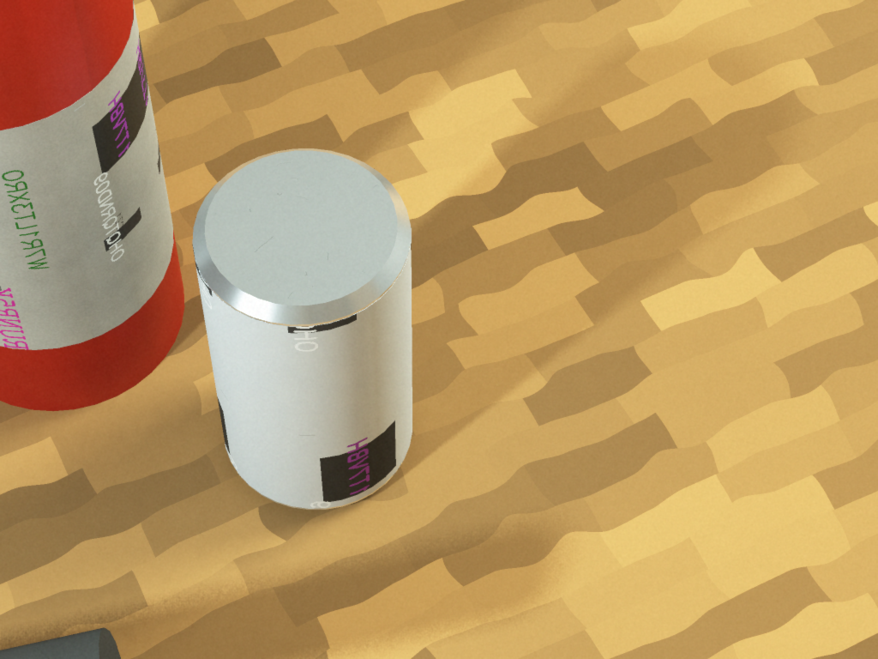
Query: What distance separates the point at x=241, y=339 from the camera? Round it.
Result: 0.60 m
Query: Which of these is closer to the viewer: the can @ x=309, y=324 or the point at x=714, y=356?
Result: the can @ x=309, y=324
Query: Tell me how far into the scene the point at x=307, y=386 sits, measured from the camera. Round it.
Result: 0.61 m
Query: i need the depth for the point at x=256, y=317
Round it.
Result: 0.58 m
